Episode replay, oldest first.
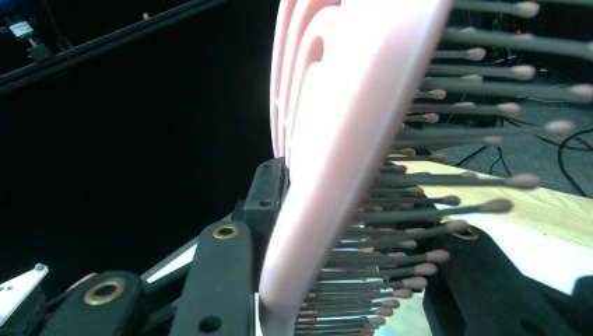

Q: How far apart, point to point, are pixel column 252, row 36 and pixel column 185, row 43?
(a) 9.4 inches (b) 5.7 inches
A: a
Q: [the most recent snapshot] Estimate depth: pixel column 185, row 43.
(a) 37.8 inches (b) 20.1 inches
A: a
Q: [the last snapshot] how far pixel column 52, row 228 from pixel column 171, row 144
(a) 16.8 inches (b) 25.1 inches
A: a
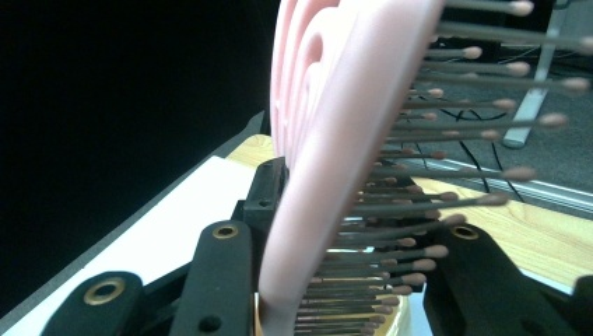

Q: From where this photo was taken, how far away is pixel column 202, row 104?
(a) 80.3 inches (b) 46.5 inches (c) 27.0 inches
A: b
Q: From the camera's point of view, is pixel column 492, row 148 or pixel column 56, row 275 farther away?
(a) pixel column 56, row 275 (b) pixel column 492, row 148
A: b
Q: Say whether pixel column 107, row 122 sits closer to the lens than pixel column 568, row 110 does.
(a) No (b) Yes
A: b
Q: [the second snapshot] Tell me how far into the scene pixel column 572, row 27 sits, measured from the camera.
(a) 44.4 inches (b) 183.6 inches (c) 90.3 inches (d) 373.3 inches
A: a
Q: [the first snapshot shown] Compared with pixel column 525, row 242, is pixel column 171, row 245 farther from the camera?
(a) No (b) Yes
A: b
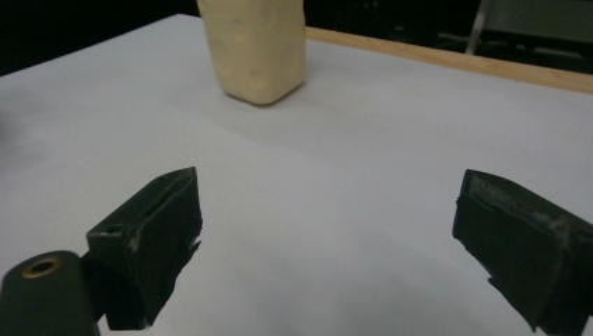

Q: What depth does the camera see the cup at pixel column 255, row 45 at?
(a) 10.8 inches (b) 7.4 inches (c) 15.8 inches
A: a
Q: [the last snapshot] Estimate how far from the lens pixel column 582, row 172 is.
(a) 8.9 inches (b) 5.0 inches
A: a
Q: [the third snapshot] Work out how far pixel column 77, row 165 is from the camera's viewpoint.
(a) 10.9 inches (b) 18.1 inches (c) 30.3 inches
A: a
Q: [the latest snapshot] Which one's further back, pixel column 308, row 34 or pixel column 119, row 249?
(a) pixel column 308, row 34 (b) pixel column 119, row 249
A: a
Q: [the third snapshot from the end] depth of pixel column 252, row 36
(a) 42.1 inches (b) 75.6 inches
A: a
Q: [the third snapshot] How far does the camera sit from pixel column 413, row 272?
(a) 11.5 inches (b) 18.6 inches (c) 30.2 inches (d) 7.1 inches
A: d
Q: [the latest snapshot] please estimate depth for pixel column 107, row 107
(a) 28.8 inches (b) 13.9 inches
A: b
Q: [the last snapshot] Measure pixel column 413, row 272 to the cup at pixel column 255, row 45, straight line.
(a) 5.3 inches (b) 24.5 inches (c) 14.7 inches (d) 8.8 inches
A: d
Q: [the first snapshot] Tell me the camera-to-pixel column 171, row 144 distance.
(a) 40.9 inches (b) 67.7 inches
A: a
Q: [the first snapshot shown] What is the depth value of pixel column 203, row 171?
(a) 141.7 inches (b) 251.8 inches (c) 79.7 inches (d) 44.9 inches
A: d
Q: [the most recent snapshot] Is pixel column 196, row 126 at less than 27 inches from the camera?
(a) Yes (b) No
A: a
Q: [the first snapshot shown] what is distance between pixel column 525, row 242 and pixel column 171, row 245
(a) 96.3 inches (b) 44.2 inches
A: b
